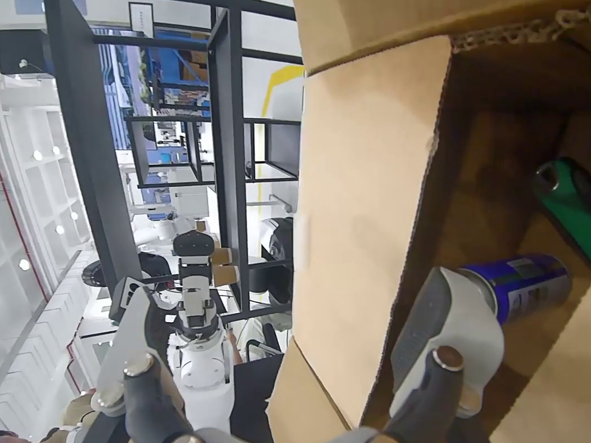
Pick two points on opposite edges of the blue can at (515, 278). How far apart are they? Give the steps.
Real size: about 3.2 cm
Edges: (508, 259), (529, 312)
Apparent size = sqrt((529 - 508)^2 + (312 - 259)^2) = 57 px
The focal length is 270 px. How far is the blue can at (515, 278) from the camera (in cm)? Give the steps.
Distance from the camera = focal length * real size / apparent size = 270 * 3.2 / 57 = 15.2 cm
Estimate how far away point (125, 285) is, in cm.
38.3
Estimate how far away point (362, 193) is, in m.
0.142
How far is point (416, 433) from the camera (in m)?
0.062
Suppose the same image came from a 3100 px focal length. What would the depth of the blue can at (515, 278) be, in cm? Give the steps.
Distance from the camera = focal length * real size / apparent size = 3100 * 3.2 / 57 = 174.0 cm
